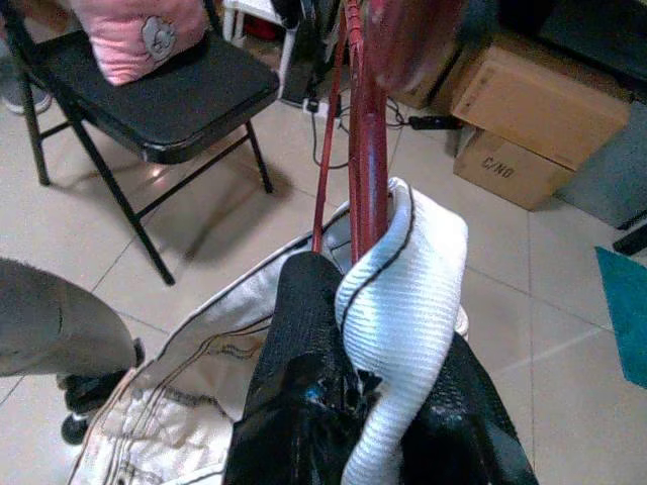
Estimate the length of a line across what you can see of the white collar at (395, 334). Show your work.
Actual size: about 1.7 cm
Opposite edges: (337, 325), (450, 344)
Apparent size = sqrt((450 - 337)^2 + (344 - 325)^2) = 115 px
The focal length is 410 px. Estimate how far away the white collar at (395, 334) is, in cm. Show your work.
Depth = focal length * actual size / apparent size = 410 * 1.7 / 115 = 6.1 cm
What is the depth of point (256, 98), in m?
0.881
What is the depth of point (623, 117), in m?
1.154
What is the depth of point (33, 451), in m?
0.753
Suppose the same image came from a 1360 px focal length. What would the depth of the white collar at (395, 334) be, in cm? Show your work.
Depth = focal length * actual size / apparent size = 1360 * 1.7 / 115 = 20.1 cm
